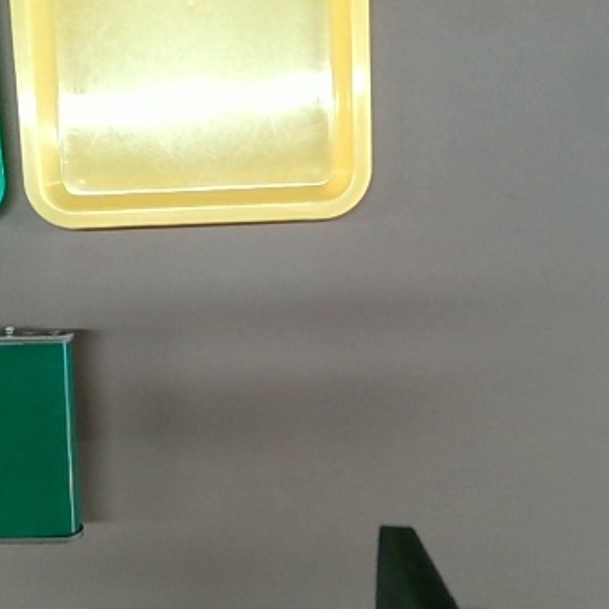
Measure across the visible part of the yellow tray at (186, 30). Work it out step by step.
True span ≈ 26.5 cm
Edges: (13, 34), (367, 27)
Span in pixels = √((367 - 13)² + (34 - 27)²) = 354 px
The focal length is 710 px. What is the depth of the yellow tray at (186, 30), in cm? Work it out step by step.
Distance from the camera = focal length · true span / span in pixels = 710 · 26.5 / 354 = 53.1 cm
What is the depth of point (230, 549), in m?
0.61
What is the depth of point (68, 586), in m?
0.61
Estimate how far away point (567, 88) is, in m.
0.56
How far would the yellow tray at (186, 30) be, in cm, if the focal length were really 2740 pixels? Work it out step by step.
Distance from the camera = focal length · true span / span in pixels = 2740 · 26.5 / 354 = 205.1 cm
